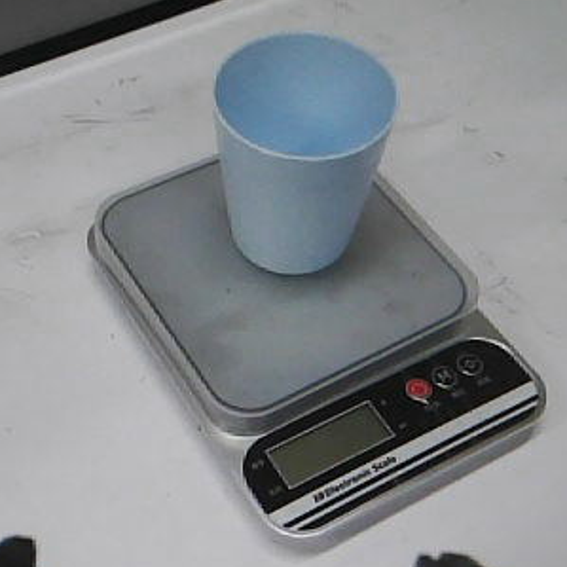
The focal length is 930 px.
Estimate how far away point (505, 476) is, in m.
0.417
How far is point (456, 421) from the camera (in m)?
0.409
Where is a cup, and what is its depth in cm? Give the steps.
Position in the image: (304, 99)
Edge pixels: (305, 33), (305, 272)
Span in pixels = 272 - 33 = 239 px
Real span ~ 10.1 cm
Depth = focal length * real span / span in pixels = 930 * 10.1 / 239 = 39.3 cm
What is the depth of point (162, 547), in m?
0.395
